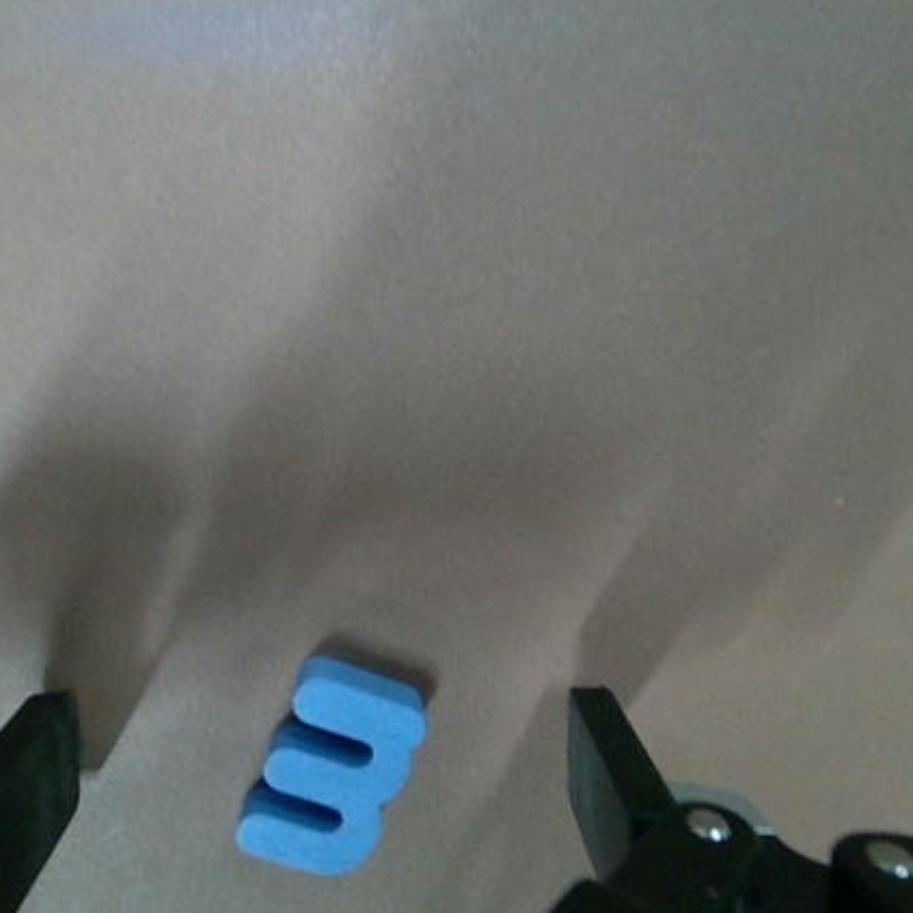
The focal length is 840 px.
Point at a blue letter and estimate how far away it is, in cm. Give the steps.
Pixel: (335, 767)
Edge pixels: (291, 868), (376, 672)
Apparent size = √((376 − 291)² + (868 − 672)²) = 214 px
Physical size ≈ 3.9 cm
Distance = focal length × physical size ÷ apparent size = 840 × 3.9 ÷ 214 = 15.3 cm
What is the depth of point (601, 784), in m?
0.12
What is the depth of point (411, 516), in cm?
14.6
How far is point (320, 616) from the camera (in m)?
0.15
